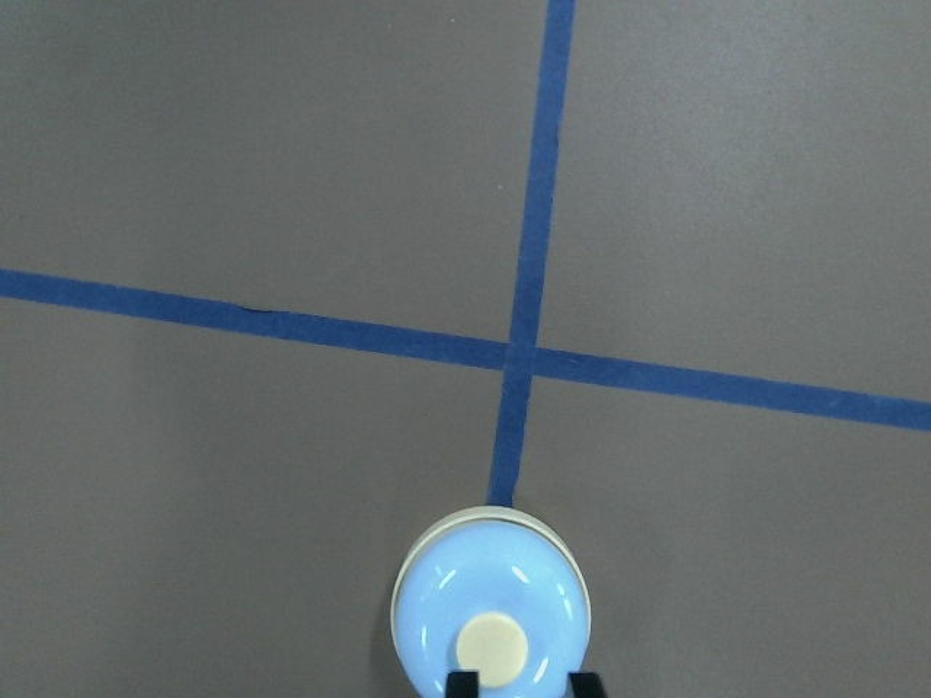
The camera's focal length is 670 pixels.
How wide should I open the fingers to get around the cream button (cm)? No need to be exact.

Roughly 2 cm

